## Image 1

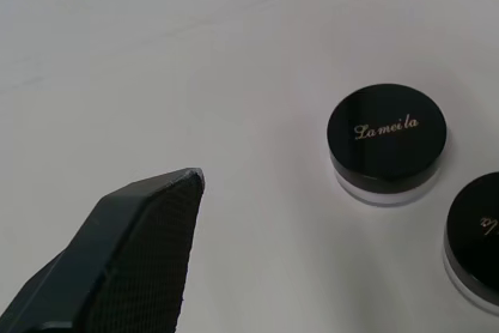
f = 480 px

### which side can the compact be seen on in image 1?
right

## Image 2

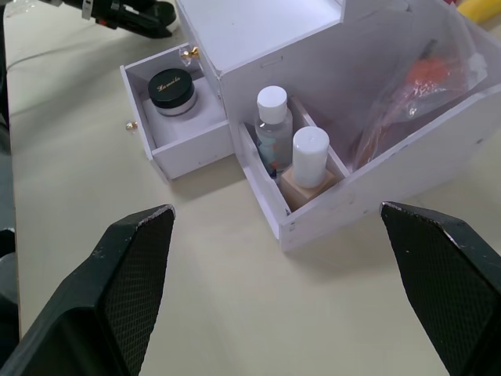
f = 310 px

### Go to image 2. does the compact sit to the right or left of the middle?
left

